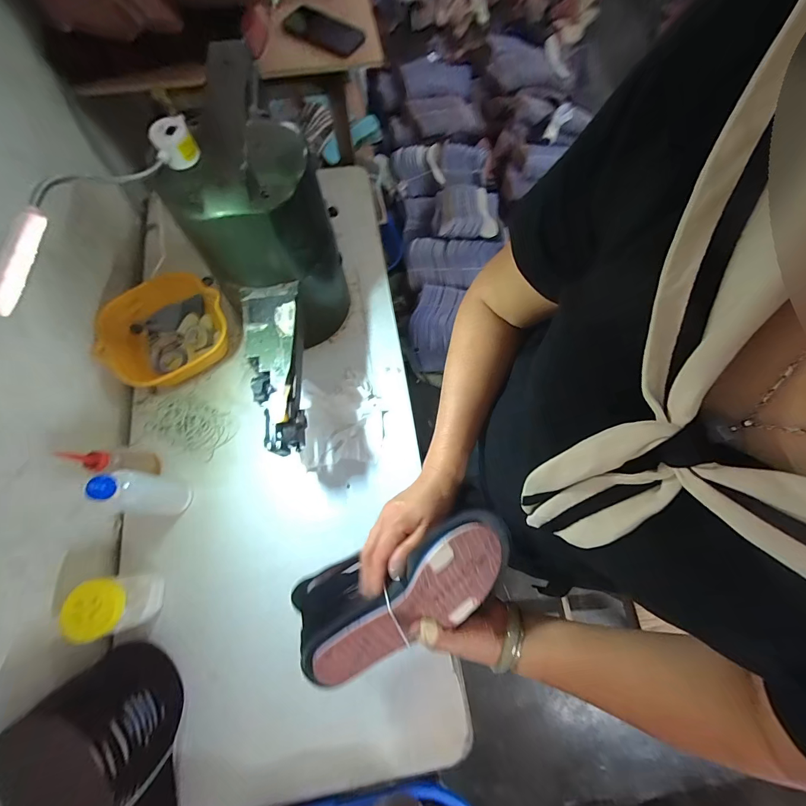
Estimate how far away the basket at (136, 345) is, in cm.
65.9
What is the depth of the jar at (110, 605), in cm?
50.3
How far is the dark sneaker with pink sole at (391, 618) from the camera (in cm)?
39.1
